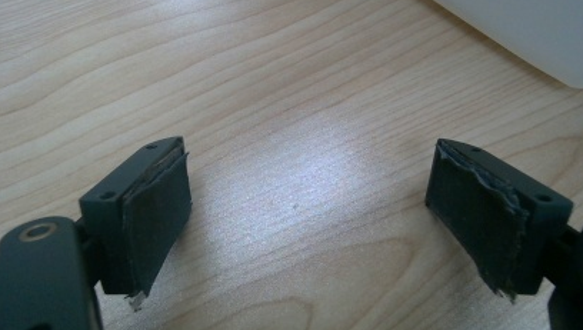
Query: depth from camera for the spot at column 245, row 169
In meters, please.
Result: 0.134 meters
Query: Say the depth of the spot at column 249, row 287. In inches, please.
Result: 4.6 inches
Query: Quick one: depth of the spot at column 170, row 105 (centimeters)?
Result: 14.6 centimeters
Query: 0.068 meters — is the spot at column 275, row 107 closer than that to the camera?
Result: no
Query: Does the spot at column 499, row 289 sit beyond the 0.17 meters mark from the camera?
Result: no
